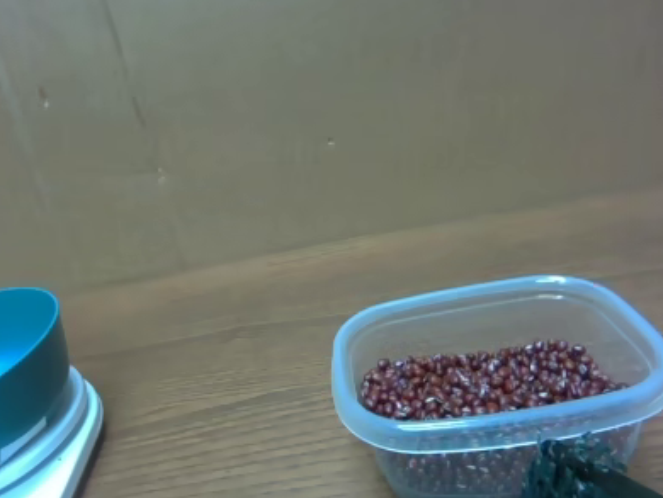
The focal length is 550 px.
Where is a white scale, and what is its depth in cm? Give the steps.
Location: (41, 463)
Endpoints: (1, 461), (75, 491)
Size in the image = √((75 - 1)² + (491 - 461)²) = 80 px
Physical size ≈ 5.0 cm
Depth = focal length · physical size / size in the image = 550 · 5.0 / 80 = 34.4 cm
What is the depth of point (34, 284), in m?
0.682
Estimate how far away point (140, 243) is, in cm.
64.7
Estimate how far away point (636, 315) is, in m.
0.279
